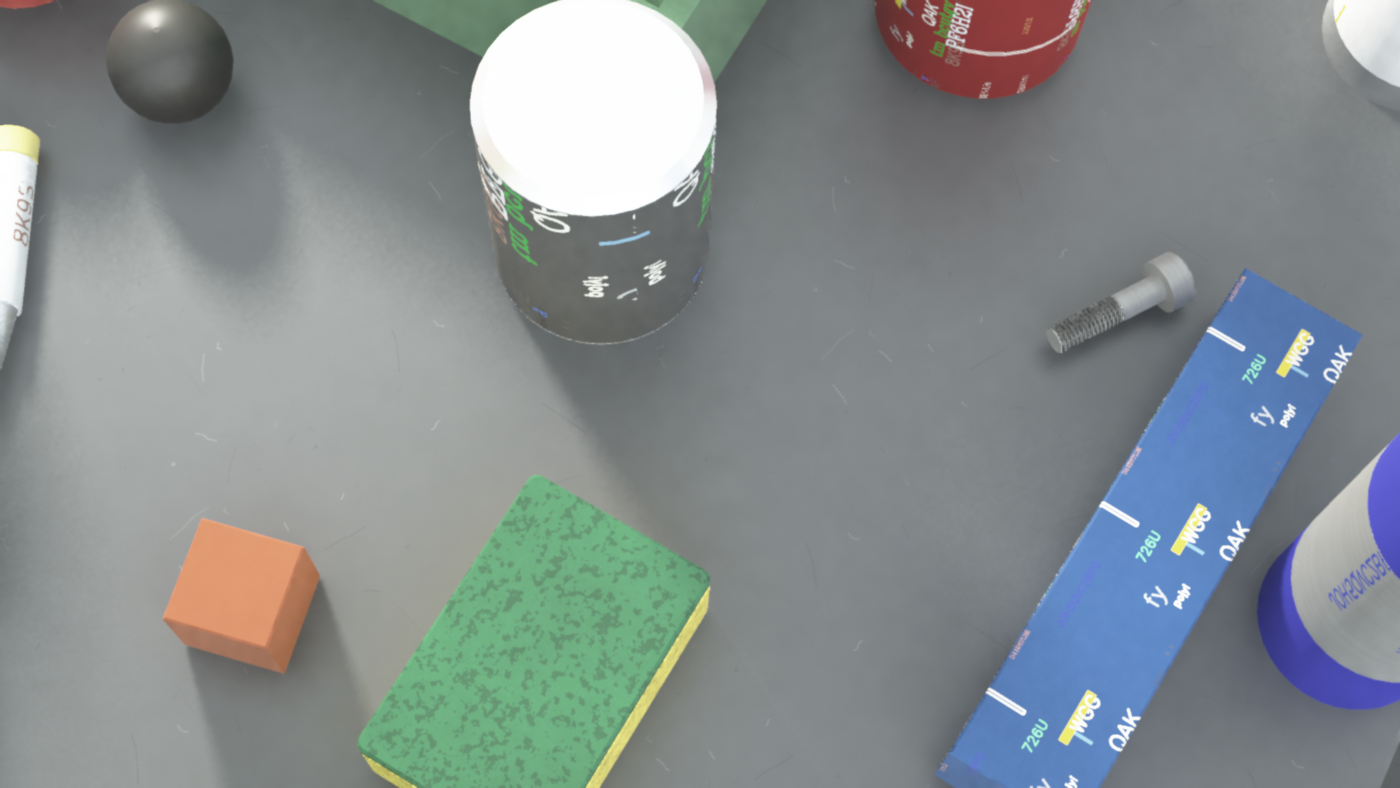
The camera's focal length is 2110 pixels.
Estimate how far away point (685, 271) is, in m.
0.691
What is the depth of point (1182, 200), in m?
0.743
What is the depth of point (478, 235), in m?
0.733
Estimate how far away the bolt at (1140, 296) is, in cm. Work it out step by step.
Actual size ≈ 5.4 cm
Edges: (1051, 344), (1189, 271)
Apparent size = √((1189 − 1051)² + (344 − 271)²) = 156 px
Depth = focal length × actual size ÷ apparent size = 2110 × 5.4 ÷ 156 = 73.0 cm
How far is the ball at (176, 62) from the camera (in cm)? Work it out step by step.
Actual size ≈ 4.2 cm
Edges: (106, 62), (232, 62)
Apparent size = 232 − 106 = 126 px
Depth = focal length × actual size ÷ apparent size = 2110 × 4.2 ÷ 126 = 70.3 cm
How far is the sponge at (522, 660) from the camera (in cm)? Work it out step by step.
Actual size ≈ 6.9 cm
Edges: (441, 611), (634, 729)
Apparent size = √((634 − 441)² + (729 − 611)²) = 226 px
Depth = focal length × actual size ÷ apparent size = 2110 × 6.9 ÷ 226 = 64.4 cm
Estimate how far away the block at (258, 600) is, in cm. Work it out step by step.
Actual size ≈ 4.2 cm
Edges: (181, 573), (304, 617)
Apparent size = √((304 − 181)² + (617 − 573)²) = 131 px
Depth = focal length × actual size ÷ apparent size = 2110 × 4.2 ÷ 131 = 67.6 cm
